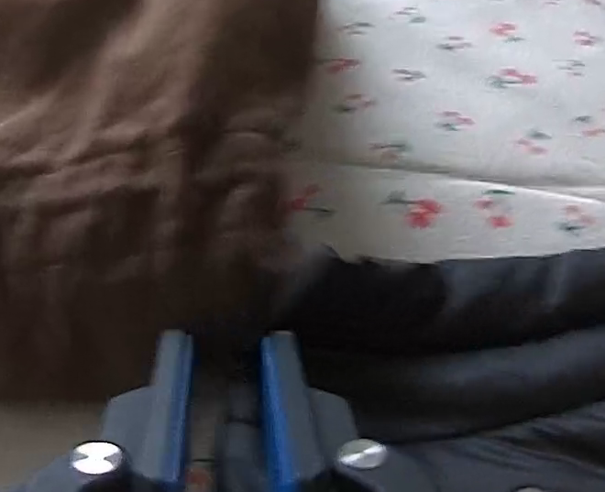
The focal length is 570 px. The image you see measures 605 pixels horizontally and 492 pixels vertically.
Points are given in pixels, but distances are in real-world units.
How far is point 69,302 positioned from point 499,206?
4.82 inches

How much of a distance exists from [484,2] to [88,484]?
235 millimetres

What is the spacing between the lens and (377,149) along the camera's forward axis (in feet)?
0.572

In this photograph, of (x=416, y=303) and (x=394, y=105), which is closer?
(x=416, y=303)

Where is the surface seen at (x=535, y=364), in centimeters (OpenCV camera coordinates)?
(5.9, 3.0, 13.1)

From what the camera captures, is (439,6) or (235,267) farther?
(439,6)

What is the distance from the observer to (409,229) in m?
0.159

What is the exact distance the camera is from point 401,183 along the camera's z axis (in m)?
0.167

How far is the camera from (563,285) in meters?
0.139

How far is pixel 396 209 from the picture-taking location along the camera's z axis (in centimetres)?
16.3

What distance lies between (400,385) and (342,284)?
0.028 m

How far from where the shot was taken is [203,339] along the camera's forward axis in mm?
128

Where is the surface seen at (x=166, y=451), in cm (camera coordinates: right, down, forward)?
(-1.9, 3.0, 7.6)

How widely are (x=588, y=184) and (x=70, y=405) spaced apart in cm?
16.8

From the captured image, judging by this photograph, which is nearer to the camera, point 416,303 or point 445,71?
point 416,303

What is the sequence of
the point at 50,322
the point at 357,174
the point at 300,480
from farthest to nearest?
the point at 357,174
the point at 50,322
the point at 300,480

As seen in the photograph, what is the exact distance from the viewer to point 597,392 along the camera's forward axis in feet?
0.423

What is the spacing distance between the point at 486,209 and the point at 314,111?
0.213ft

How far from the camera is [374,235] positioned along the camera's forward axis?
0.159m

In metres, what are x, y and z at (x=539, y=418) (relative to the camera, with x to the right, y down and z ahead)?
(0.060, 0.043, 0.128)

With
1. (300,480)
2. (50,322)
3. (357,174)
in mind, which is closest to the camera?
(300,480)

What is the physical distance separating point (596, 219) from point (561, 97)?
0.053 meters

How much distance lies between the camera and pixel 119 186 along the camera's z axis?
110 mm
